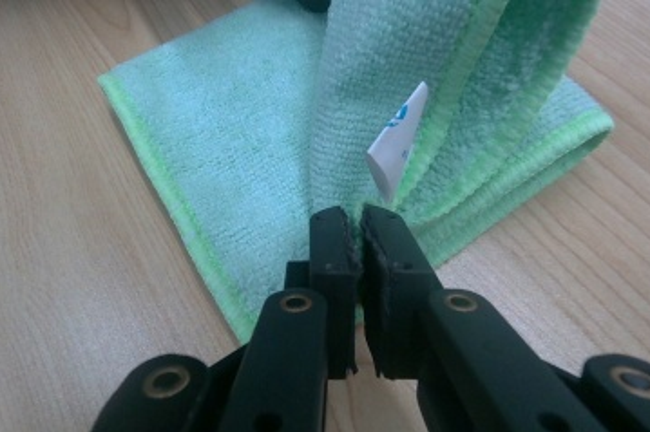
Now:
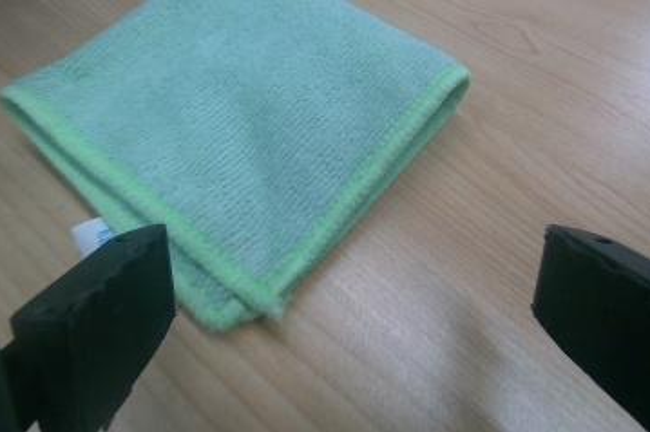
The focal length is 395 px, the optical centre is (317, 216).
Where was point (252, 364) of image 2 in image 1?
[632, 161]
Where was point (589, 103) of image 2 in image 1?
out of view
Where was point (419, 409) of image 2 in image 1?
out of view
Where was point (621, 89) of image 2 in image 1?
out of view
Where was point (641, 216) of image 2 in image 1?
out of view
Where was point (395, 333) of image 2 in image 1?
out of view
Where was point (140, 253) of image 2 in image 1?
on the gripper
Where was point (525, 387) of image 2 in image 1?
out of view
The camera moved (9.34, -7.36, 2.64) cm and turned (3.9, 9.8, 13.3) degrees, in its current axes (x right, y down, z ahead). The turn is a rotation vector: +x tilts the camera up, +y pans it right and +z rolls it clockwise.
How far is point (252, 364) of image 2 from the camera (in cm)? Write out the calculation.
In image 1: (632, 161)
Lens distortion: small
Corrected for the turn = (632, 161) rotated by (-3.9, -9.8, -13.3) degrees = (517, 137)
Disparity in x = 517 - 252 = 265 px
Pixels from centre = 517 - 317 = 200 px
Depth = (focal length * move right - pixels from centre * move ahead) / disparity = (395 * 9.34 - 200 * 2.64) / 265 = (3689.3 - 528) / 265 = 3161.3 / 265 = 11.9 cm
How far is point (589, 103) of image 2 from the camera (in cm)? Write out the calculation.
In image 1: out of view, so can't triangulate
Depth ~ 15.9 cm
